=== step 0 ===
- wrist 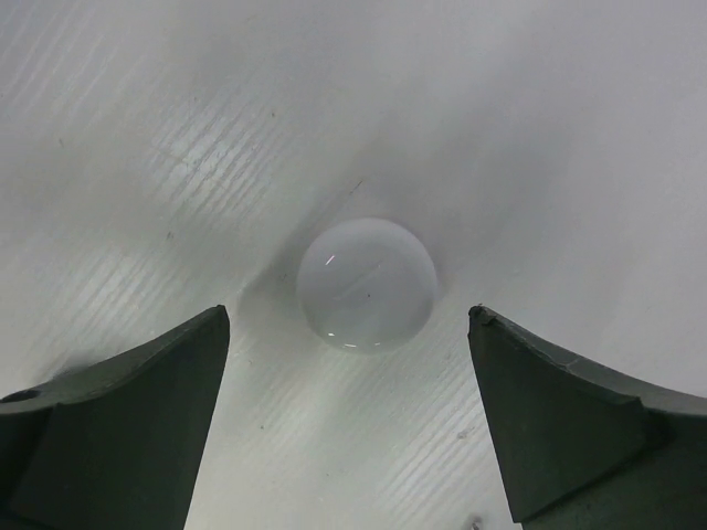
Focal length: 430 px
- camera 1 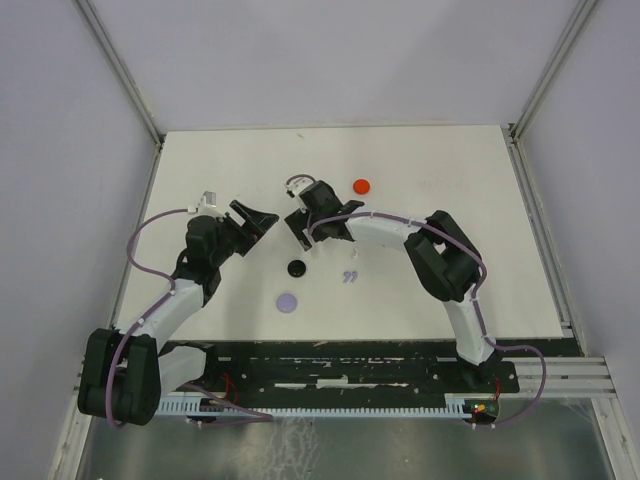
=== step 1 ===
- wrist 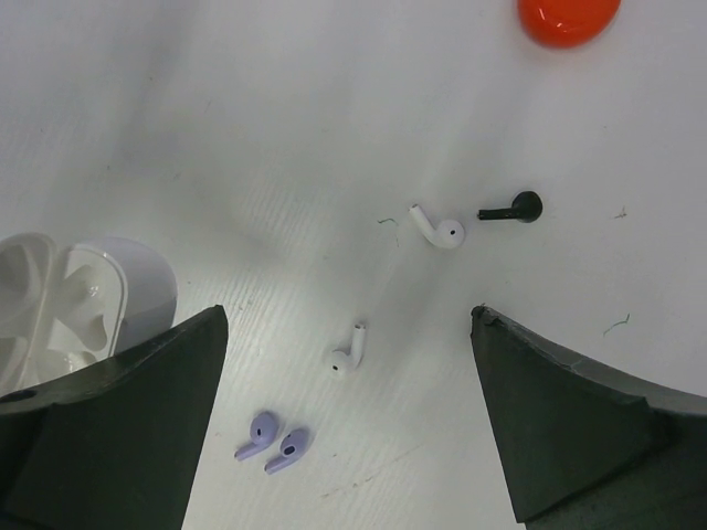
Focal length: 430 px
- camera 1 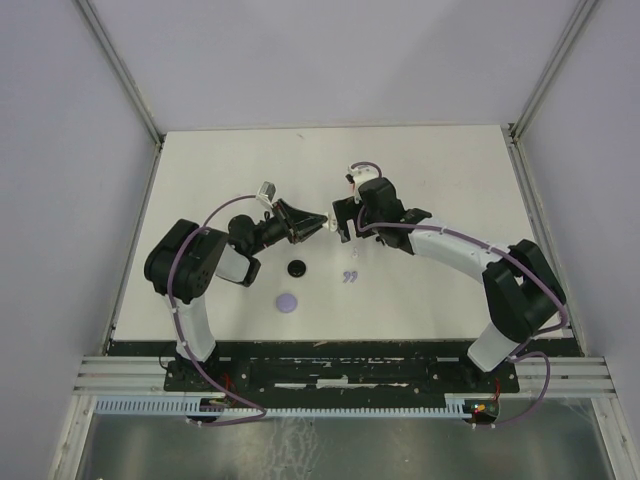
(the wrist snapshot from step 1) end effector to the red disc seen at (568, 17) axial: 6in
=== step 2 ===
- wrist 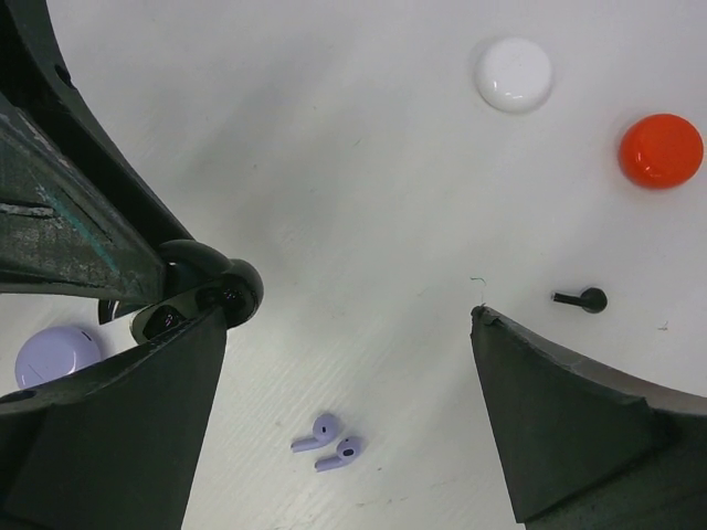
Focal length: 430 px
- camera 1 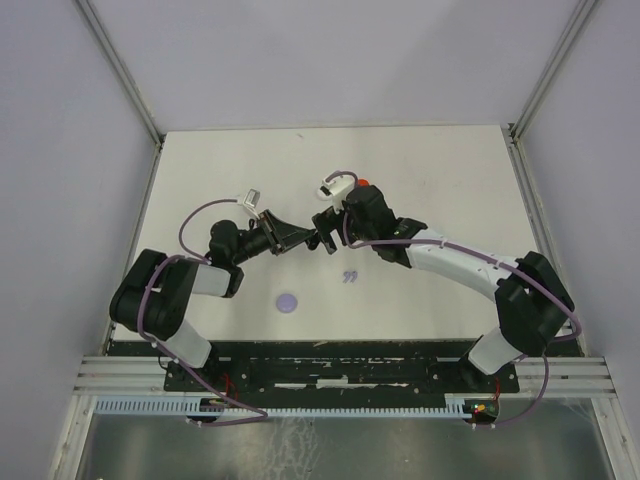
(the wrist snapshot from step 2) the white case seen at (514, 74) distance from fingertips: 9in
